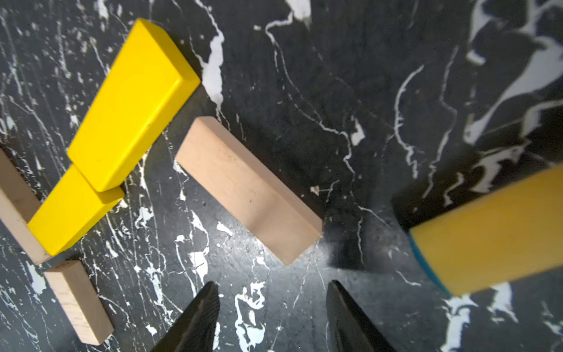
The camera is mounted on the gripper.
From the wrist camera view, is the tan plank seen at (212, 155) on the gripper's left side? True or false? True
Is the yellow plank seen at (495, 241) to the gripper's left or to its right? Right
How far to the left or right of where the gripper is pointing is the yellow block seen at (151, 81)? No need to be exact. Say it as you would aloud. Two inches left
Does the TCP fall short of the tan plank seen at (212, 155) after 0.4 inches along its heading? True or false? True
